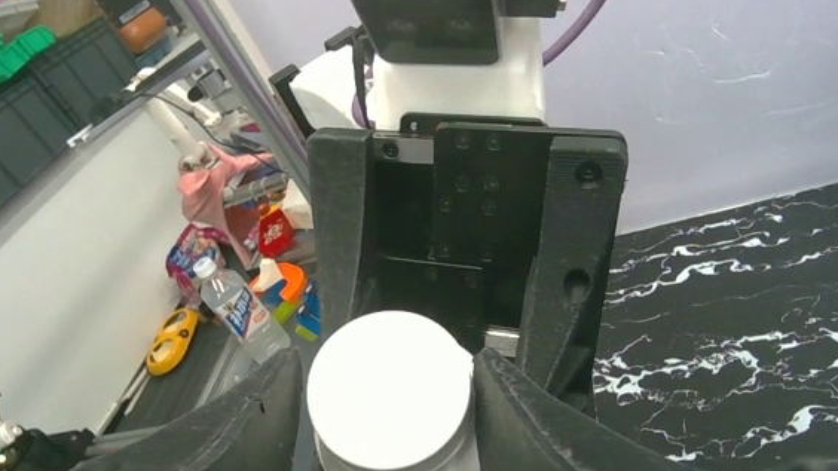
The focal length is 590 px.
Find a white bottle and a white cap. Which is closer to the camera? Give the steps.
White bottle: at (228, 294), depth ≈ 86.3 cm
White cap: at (392, 376), depth ≈ 13.6 cm
Comparison: 13.6 < 86.3
Closer to the camera: white cap
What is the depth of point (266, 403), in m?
0.105
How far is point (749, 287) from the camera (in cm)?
63.4
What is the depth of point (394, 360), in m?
0.138
